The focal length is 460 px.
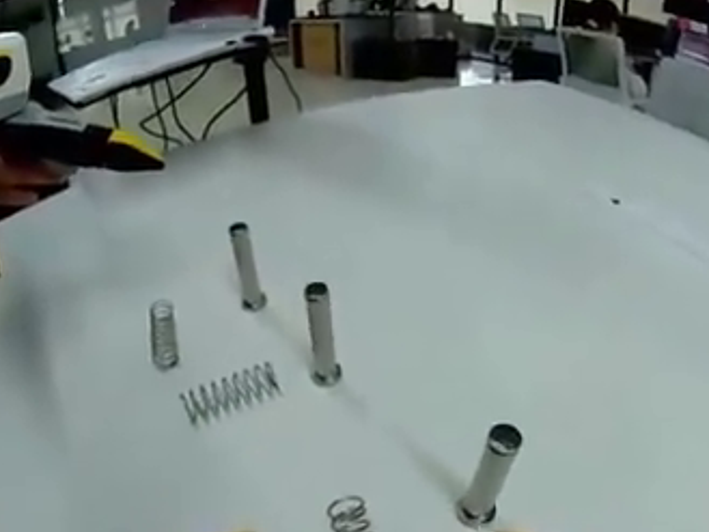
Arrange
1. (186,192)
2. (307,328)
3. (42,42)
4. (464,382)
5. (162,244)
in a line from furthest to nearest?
1. (42,42)
2. (186,192)
3. (162,244)
4. (307,328)
5. (464,382)

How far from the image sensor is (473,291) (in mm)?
297

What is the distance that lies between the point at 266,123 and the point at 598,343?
583mm

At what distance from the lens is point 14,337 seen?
0.28 meters

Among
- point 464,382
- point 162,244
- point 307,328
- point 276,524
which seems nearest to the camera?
point 276,524

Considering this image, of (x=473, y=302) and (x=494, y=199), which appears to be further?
(x=494, y=199)

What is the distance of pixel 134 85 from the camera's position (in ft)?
1.47

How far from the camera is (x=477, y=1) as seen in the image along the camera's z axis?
203.52 inches

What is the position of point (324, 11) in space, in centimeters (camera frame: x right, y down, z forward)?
(-37.9, -325.4, 516.2)

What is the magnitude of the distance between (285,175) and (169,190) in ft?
0.44

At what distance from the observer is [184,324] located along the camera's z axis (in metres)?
0.28

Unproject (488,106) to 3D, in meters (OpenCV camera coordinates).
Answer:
(0.231, -0.288, 0.753)

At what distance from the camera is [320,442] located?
0.662ft

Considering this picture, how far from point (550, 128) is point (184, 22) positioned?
61.5cm

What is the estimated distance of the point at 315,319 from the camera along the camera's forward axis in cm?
21.2

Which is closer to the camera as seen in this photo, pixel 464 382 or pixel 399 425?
pixel 399 425

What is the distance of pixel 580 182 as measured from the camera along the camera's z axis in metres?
0.47

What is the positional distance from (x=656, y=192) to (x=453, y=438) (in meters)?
0.44

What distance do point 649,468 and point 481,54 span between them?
6.06m

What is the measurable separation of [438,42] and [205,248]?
17.255ft

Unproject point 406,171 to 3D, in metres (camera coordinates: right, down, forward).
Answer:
(0.054, -0.102, 0.481)

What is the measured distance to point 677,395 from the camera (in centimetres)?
20.9

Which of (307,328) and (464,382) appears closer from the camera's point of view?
(464,382)
